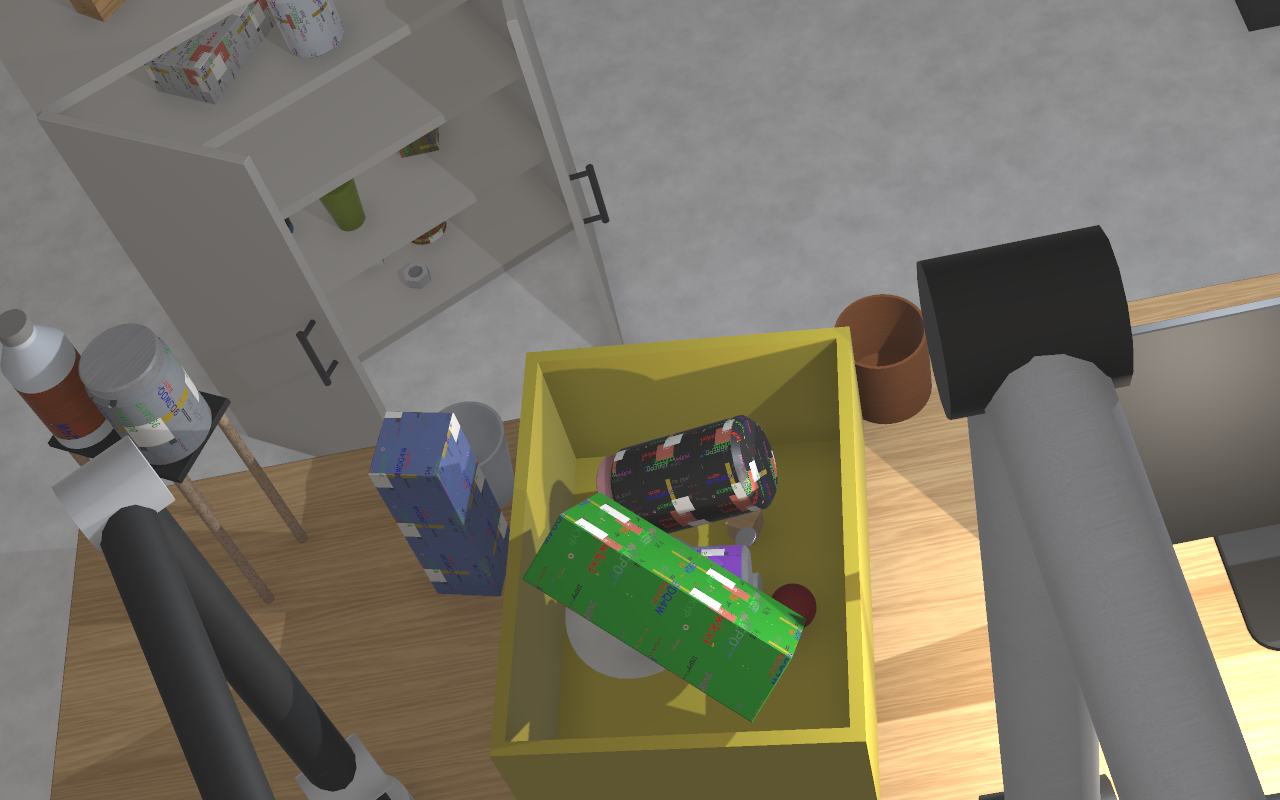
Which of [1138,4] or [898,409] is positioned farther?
[1138,4]

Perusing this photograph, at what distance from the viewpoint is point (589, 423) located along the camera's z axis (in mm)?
1683

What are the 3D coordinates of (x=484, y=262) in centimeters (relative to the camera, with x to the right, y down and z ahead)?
(-25.4, -22.5, 283.0)

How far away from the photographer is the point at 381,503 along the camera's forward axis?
1.752 m

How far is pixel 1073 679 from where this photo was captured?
1092 mm

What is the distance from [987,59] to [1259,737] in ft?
5.539

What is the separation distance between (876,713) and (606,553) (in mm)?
353

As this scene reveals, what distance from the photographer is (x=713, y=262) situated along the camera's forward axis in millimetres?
2764

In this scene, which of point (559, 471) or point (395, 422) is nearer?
point (395, 422)

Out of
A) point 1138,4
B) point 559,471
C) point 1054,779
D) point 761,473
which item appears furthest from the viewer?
point 1138,4

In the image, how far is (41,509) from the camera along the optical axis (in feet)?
8.957

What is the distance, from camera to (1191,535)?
147.1cm

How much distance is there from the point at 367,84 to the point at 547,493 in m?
1.189

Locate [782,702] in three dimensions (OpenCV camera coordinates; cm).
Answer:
(12.7, 27.0, 154.5)

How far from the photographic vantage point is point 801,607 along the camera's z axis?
5.094 ft

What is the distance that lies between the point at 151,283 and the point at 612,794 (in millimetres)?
1270

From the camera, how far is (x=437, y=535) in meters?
1.577
